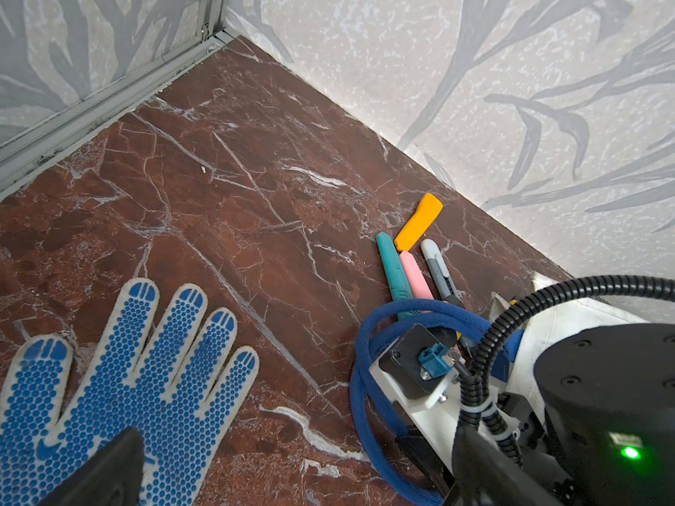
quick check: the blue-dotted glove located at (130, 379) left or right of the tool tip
Left
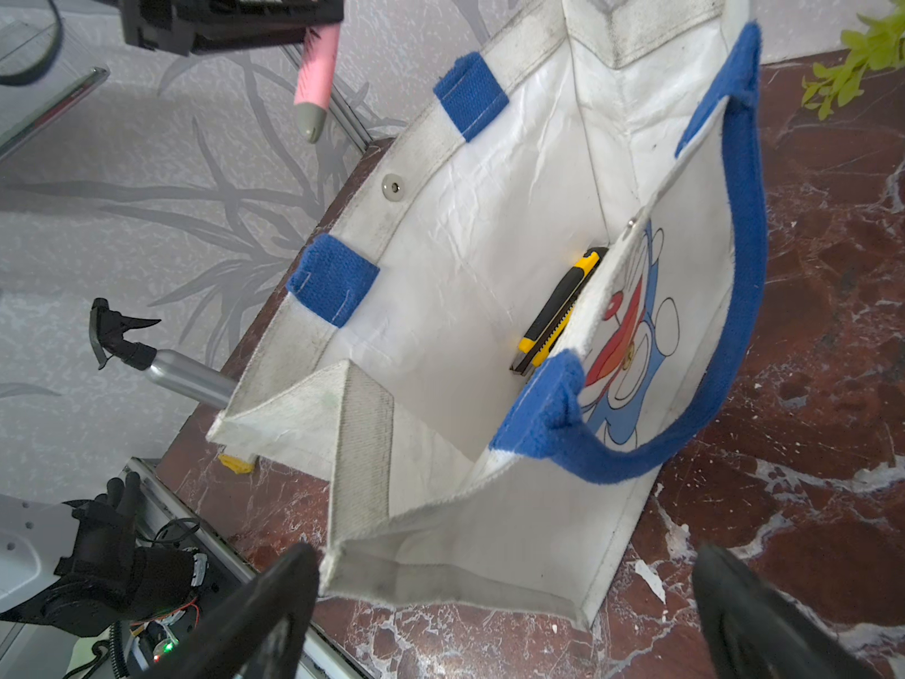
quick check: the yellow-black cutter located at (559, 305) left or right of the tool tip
Right
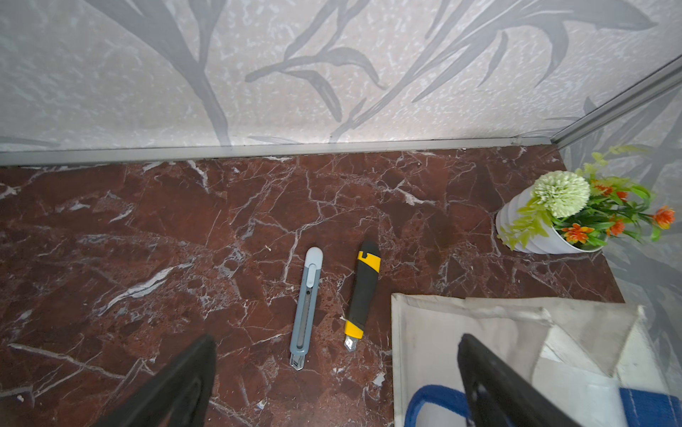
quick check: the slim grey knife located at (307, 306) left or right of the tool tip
Left
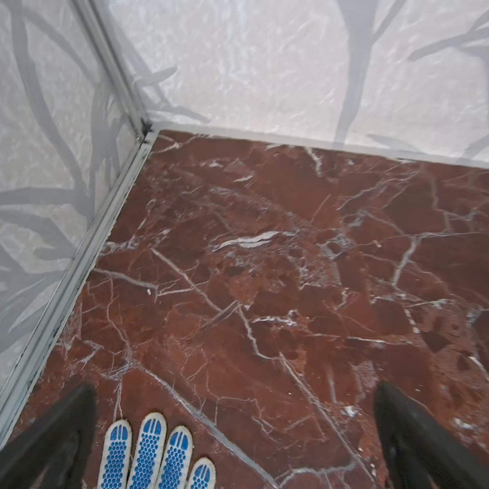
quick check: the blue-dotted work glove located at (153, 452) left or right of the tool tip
Left
